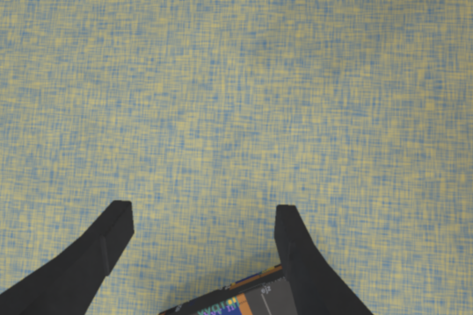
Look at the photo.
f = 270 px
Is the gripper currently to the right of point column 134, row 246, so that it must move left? yep
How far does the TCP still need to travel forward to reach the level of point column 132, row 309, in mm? I'd say 104 millimeters.
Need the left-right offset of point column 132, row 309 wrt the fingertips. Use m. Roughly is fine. Estimate: 0.09 meters to the left.
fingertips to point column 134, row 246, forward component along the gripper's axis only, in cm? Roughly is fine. About 13 centimeters along the axis.
